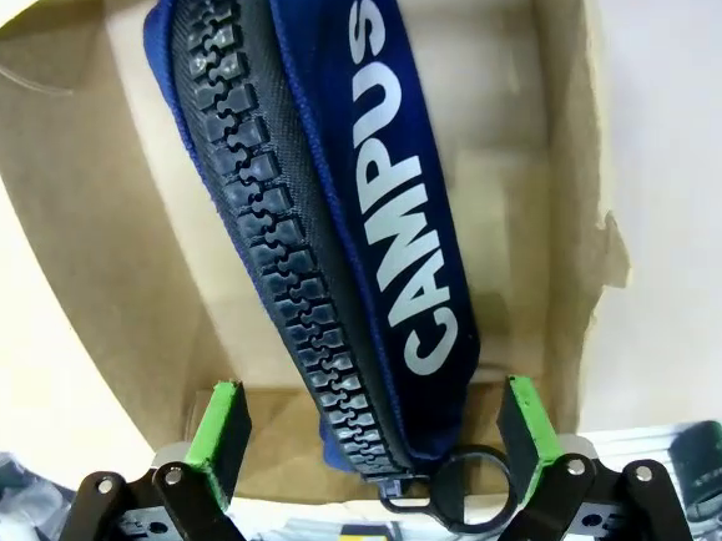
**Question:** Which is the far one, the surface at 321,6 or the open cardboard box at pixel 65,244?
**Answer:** the open cardboard box at pixel 65,244

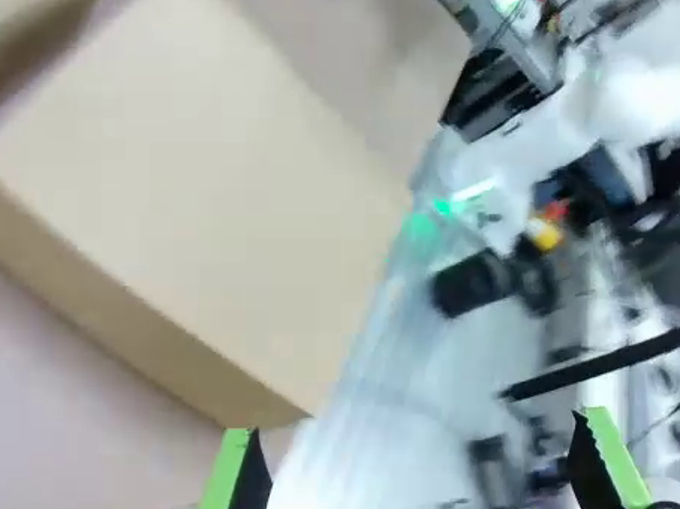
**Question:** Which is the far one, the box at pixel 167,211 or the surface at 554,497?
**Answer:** the surface at 554,497

